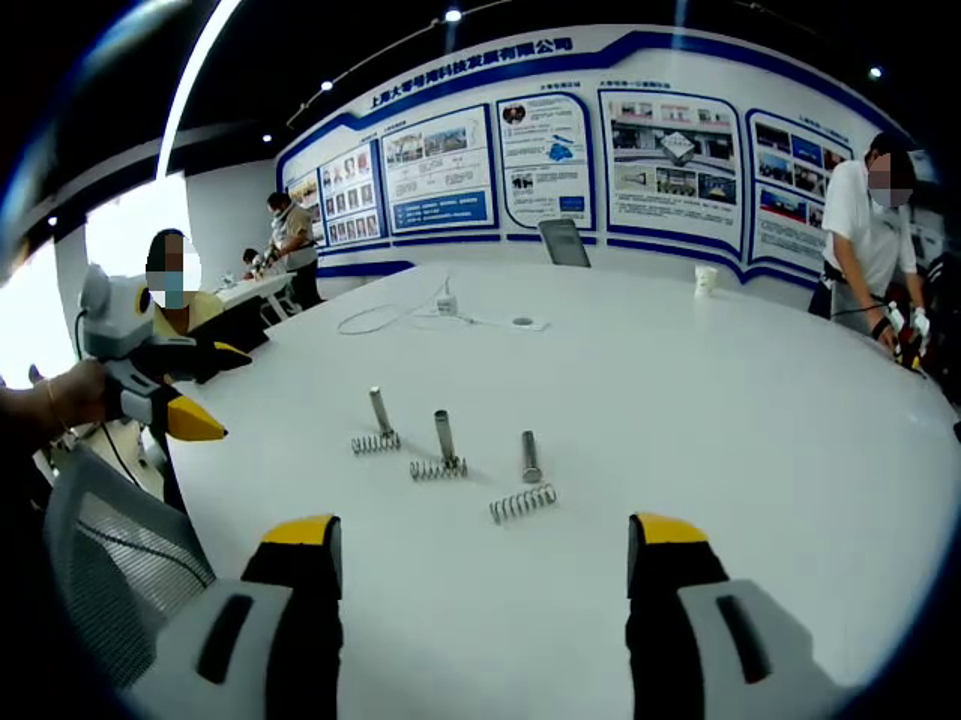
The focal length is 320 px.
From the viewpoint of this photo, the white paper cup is 68.7 cm away.
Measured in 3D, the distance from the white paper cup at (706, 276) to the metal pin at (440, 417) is 82.9 cm.
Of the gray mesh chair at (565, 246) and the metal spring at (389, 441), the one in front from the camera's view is the metal spring.
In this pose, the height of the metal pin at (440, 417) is 5.6 cm.
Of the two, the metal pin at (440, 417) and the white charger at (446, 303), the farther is the white charger.
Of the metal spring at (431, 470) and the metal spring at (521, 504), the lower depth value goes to the metal spring at (521, 504).
